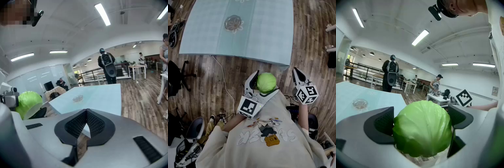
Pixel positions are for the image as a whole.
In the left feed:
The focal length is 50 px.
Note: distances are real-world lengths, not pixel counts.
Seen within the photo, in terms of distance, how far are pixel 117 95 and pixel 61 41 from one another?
156.12 inches

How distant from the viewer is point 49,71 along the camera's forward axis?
3083 millimetres

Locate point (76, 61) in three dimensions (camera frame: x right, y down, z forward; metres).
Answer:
(-0.748, -2.003, 4.277)

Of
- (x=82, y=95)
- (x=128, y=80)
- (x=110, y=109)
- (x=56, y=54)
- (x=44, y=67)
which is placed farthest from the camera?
(x=56, y=54)

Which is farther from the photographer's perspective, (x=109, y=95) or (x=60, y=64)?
(x=60, y=64)

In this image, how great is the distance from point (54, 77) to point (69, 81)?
130.6 cm

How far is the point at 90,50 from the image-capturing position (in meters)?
3.081

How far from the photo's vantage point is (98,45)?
2.594 m

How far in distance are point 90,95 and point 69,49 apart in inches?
170.50

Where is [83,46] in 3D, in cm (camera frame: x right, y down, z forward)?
(-5.8, -278.7, 321.1)

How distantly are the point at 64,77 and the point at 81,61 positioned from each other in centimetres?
199.6

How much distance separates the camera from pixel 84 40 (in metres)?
2.933

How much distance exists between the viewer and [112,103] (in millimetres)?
397

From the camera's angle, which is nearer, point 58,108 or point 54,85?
point 58,108

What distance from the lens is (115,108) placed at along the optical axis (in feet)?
1.086

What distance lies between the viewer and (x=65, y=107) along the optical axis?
0.583 metres

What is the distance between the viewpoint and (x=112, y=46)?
2141 millimetres

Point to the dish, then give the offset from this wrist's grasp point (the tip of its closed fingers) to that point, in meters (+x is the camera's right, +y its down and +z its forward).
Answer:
[78, 98], offset (-0.089, 0.153, 0.614)
